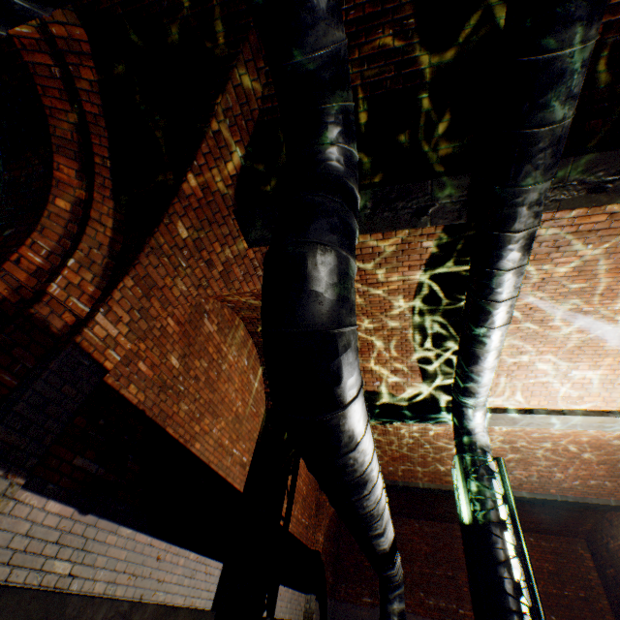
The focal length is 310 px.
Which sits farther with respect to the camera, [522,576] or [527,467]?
[527,467]

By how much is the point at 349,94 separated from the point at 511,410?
6.44 m

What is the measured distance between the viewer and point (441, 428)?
7773mm

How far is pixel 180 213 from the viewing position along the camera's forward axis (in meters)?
3.51

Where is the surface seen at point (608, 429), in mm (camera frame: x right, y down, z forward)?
(5796, 2320, 6012)

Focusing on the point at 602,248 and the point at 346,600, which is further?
the point at 346,600

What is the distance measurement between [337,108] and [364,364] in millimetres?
4900

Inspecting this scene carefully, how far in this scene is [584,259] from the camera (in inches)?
157

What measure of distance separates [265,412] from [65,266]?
508cm

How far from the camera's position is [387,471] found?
398 inches

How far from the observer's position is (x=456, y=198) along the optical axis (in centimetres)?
333

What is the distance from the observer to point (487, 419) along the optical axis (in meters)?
6.44

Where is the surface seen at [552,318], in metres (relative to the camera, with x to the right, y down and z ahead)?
(3.83, 0.13, 4.89)

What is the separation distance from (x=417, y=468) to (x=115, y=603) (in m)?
8.71

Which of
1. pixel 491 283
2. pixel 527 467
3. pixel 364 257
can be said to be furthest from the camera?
pixel 527 467

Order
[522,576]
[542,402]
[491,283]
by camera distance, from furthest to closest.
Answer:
[542,402] > [522,576] > [491,283]

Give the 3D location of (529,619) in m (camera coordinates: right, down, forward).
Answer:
(2.86, 4.04, 4.04)

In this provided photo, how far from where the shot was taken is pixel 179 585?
4.09 meters

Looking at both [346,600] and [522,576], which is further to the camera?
[346,600]

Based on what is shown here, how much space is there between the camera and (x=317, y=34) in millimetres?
2125

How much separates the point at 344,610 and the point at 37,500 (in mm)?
14103

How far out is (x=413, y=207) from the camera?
3.48 m

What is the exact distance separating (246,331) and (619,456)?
31.3 ft
